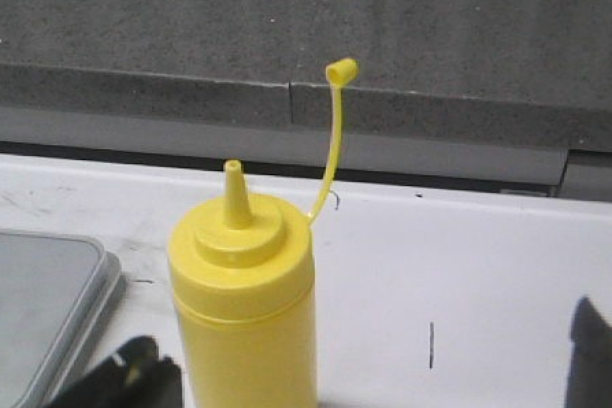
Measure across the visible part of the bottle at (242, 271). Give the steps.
Physical size ≈ 6.0 cm
Endpoints: (171, 264), (314, 279)
Size in pixels = √((314 - 171)² + (279 - 264)²) = 144 px
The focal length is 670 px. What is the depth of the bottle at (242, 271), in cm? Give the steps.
Distance from the camera = focal length · physical size / size in pixels = 670 · 6.0 / 144 = 27.9 cm
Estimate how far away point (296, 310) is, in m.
0.28
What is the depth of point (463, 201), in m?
0.56
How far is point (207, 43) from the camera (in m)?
0.56
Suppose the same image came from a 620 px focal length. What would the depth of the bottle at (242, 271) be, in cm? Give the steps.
Distance from the camera = focal length · physical size / size in pixels = 620 · 6.0 / 144 = 25.8 cm
